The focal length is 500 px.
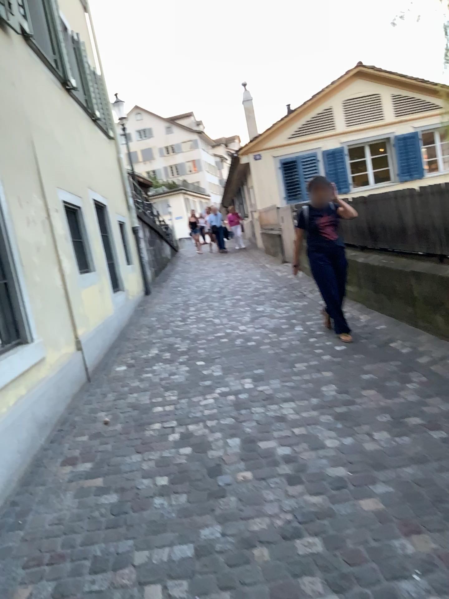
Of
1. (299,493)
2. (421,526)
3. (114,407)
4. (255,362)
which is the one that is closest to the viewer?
(421,526)

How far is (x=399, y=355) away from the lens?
4.07 m

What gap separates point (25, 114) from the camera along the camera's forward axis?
4.48 metres

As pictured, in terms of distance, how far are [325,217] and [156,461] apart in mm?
2902

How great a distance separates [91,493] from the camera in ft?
8.60

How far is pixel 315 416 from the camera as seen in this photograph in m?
3.17

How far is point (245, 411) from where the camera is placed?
341 cm

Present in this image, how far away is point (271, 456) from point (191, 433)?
0.64 metres

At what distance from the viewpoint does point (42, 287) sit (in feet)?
13.5

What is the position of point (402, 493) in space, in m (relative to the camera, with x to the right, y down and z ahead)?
(0.81, 0.90, 2.25)

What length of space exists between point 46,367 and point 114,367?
1137mm

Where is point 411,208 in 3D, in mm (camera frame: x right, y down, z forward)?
(1674, -753, 4445)

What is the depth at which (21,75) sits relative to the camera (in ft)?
14.7

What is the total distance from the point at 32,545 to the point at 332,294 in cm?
344

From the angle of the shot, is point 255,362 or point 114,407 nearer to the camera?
point 114,407

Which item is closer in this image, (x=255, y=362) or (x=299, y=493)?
(x=299, y=493)

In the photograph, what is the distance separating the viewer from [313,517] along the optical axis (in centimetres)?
218

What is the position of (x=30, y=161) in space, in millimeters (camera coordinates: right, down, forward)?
(-1688, -1149, 4371)

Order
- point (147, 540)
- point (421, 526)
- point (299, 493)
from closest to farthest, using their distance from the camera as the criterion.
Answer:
point (421, 526), point (147, 540), point (299, 493)

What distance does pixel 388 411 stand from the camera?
3.09 m

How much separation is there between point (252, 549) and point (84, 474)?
121 cm

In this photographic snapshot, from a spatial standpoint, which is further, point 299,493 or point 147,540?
point 299,493

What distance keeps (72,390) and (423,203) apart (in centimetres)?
340
